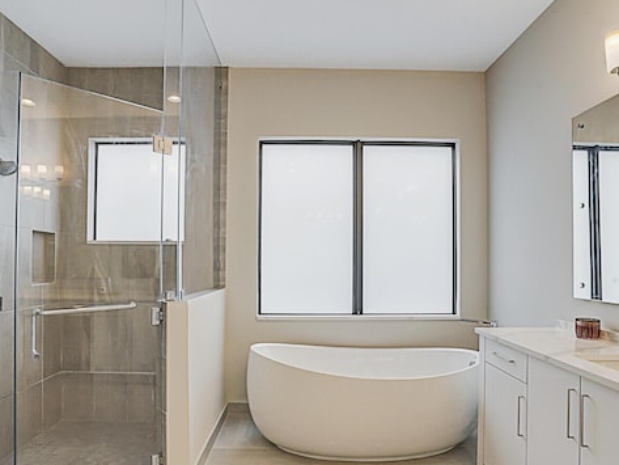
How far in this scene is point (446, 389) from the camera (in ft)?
11.6

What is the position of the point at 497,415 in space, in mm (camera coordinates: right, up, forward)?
(959, -933, 3048)

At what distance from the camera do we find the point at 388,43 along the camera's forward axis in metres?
4.19

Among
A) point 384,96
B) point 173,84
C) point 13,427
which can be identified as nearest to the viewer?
point 13,427

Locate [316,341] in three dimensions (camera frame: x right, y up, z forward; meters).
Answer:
(0.05, -0.84, 4.64)

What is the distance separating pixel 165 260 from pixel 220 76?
199 centimetres

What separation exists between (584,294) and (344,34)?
222cm

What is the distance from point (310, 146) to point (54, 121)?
92.5 inches

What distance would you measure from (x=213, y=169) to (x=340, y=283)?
134 centimetres

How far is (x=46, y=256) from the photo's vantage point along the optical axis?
109 inches

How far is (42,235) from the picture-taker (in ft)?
9.07

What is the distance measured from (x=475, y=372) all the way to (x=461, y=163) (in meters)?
1.77

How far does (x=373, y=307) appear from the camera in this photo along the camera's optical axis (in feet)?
15.7

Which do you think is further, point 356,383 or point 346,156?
point 346,156

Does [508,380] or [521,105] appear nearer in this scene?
[508,380]

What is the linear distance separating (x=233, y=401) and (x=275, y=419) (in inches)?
40.6

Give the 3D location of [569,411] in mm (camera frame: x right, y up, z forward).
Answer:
(977, -673, 2247)

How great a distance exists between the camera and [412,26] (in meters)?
3.90

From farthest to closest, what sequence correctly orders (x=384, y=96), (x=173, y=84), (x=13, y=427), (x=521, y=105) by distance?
(x=384, y=96) → (x=521, y=105) → (x=173, y=84) → (x=13, y=427)

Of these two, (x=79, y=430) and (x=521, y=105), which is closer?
(x=79, y=430)

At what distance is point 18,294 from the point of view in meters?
2.71

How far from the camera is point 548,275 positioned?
11.5 feet

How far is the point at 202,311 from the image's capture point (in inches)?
140
